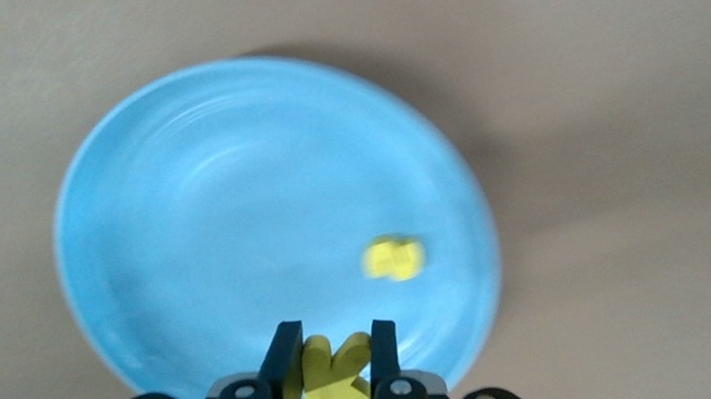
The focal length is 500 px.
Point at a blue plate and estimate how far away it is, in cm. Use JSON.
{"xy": [209, 219], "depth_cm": 23.7}
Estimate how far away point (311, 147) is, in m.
0.221
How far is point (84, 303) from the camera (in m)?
0.236
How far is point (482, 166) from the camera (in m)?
0.225
